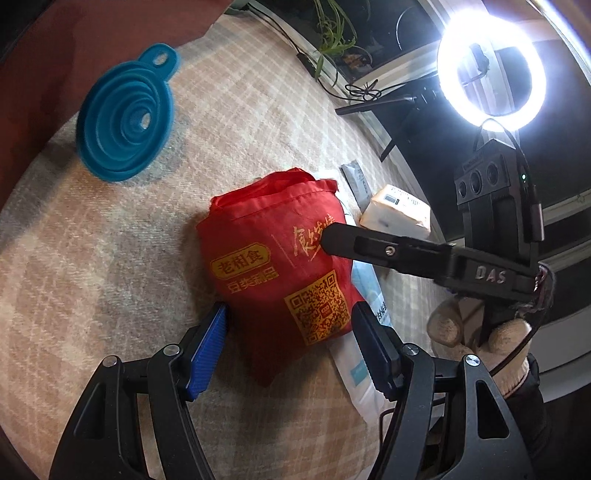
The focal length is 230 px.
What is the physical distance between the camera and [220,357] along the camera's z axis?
117 millimetres

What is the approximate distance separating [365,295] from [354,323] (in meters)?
0.10

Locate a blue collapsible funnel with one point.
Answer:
(125,114)

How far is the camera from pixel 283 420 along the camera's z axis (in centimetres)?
13.1

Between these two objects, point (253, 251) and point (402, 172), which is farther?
point (402, 172)

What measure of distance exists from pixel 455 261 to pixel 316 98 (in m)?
0.35

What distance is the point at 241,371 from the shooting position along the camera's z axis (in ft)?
0.41

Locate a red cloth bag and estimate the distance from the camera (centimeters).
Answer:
(277, 266), 11.5 centimeters

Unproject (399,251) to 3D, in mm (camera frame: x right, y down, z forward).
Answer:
(54, 3, 104)

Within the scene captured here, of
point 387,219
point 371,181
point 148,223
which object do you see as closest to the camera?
point 148,223

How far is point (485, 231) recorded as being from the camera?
11.8 cm

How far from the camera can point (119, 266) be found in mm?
91

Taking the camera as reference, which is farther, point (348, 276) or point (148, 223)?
point (348, 276)

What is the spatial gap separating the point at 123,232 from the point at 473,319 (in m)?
0.22

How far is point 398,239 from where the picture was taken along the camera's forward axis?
0.11 meters

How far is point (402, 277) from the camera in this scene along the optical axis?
0.36 m

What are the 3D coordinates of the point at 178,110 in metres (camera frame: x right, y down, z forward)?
(-0.086, -0.103, 0.135)

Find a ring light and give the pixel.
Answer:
[491,70]

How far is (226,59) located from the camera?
7.41 inches

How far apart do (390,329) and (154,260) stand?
0.399 ft
